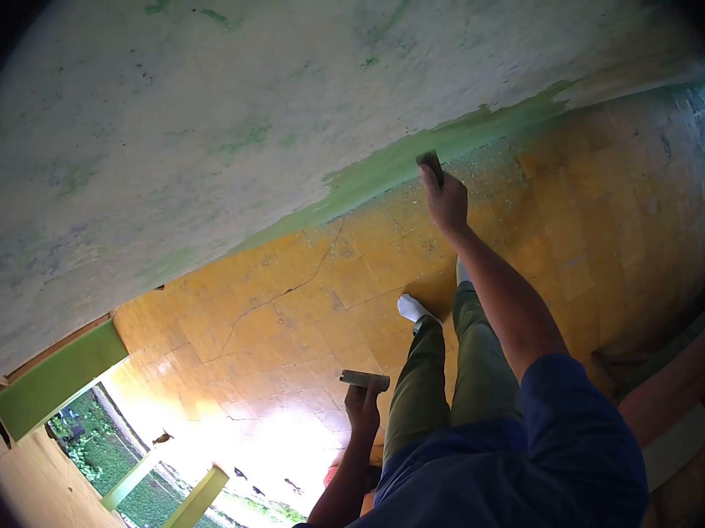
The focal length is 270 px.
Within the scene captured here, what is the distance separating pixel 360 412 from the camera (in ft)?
1.450

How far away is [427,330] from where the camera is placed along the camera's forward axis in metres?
1.024

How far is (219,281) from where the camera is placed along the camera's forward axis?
1487 millimetres

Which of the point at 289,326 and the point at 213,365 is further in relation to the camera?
the point at 213,365

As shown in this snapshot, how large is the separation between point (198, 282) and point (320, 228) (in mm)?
952

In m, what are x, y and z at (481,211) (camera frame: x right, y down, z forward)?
(0.525, -0.221, 1.000)

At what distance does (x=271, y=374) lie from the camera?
1.579 m

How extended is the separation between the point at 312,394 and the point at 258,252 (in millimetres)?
932

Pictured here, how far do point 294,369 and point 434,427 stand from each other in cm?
115.1

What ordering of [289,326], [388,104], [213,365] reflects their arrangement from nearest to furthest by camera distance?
[388,104] → [289,326] → [213,365]

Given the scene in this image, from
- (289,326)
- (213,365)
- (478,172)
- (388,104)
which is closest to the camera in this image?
(388,104)

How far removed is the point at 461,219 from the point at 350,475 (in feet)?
1.625

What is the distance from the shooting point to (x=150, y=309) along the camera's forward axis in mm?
1883

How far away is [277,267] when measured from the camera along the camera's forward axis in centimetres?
135.4

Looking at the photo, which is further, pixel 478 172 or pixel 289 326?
pixel 289 326

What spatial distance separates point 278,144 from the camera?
0.204 metres

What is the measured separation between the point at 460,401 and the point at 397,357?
0.753m

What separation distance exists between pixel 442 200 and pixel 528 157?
778 mm

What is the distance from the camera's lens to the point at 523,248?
990mm

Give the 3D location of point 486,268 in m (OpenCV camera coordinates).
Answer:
(0.191, 0.005, 0.355)

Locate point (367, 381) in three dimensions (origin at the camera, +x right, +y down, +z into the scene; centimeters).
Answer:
(2.8, 21.8, 47.0)

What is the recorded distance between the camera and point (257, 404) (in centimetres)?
173.7
